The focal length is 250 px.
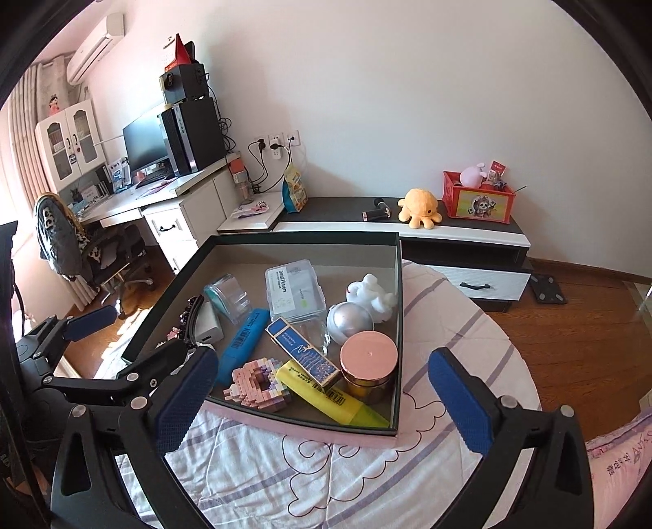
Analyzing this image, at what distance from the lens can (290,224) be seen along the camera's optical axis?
1153 mm

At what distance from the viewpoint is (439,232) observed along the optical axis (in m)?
0.94

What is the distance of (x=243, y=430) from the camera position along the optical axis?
0.20 metres

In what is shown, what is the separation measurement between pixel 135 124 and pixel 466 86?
189.8cm

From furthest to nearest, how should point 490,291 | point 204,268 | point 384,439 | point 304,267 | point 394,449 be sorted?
point 490,291 → point 204,268 → point 304,267 → point 394,449 → point 384,439

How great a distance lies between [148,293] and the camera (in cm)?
159.0

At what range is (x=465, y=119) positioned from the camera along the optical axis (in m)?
0.88

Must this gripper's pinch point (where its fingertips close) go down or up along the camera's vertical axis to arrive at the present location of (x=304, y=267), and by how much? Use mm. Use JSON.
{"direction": "up", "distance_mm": 51}

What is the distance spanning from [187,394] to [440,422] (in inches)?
7.81

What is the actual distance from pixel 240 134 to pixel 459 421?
1494 millimetres

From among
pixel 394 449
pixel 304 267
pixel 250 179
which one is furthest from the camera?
pixel 250 179

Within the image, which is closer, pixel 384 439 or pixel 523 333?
pixel 384 439

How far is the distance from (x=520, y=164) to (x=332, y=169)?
3.413 feet

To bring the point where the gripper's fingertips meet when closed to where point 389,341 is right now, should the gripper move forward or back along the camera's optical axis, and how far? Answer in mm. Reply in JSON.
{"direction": "forward", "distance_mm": 59}

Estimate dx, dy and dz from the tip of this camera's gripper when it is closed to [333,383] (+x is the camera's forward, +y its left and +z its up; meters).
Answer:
(0.060, -0.009, -0.047)

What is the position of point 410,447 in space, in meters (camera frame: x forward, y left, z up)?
(0.163, -0.073, -0.138)

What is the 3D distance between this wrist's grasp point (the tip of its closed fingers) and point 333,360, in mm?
116

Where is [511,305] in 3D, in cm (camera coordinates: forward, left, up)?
(105.6, -101.4, -14.2)

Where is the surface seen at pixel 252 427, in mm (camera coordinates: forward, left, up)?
(196, 64, -138)

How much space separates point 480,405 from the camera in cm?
6.6

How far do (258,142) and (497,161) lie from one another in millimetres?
1276

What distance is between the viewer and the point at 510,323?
0.98 m

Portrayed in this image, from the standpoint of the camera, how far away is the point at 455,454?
14.7 centimetres

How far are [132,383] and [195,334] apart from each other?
0.18 m

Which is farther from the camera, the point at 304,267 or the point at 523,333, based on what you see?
the point at 523,333

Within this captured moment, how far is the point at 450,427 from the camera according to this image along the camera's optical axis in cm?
16.7

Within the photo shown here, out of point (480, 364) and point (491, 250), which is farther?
point (491, 250)
